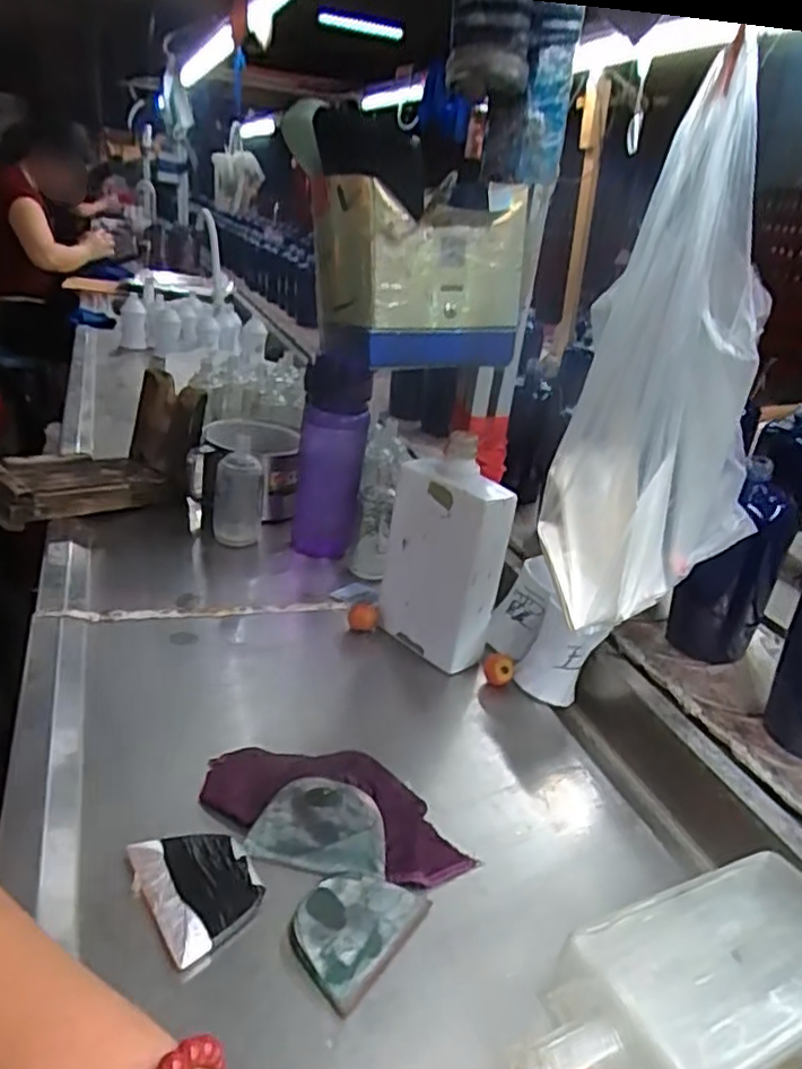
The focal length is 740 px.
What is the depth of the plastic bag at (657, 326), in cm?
47.7
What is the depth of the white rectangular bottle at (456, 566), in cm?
68.4
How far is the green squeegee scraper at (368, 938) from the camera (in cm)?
41.8
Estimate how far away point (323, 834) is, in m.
0.462
